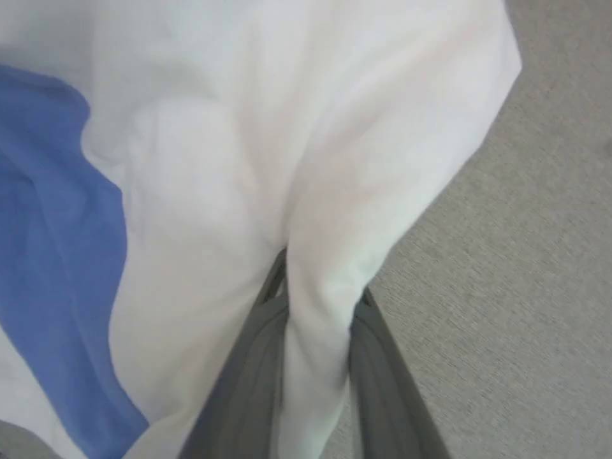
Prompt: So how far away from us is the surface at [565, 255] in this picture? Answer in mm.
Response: Approximately 158 mm.

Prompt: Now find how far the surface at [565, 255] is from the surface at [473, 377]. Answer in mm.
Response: Looks like 79 mm.

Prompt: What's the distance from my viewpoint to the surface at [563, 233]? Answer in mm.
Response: Around 157 mm.

